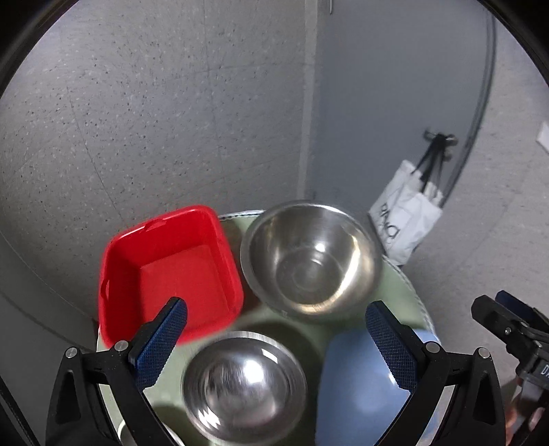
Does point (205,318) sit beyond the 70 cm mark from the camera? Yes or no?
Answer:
No
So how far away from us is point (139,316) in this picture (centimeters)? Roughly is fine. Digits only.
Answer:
40
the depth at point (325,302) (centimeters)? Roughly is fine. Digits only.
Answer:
43
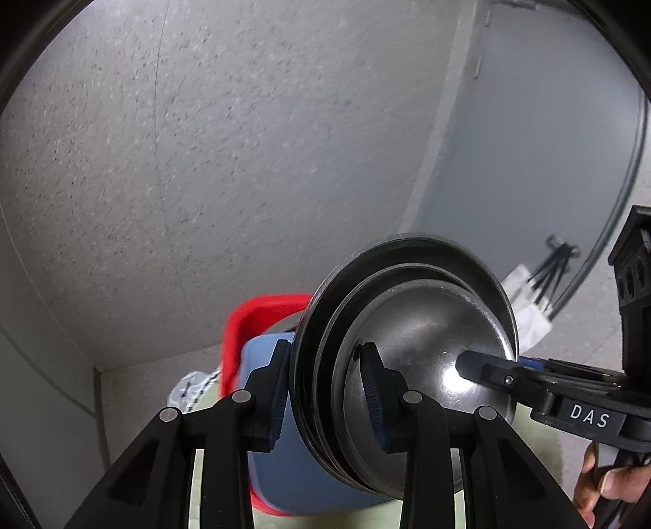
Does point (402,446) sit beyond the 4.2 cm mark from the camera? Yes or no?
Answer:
Yes
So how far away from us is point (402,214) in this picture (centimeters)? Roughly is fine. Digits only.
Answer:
129
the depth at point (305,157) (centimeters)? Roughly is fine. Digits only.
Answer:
79
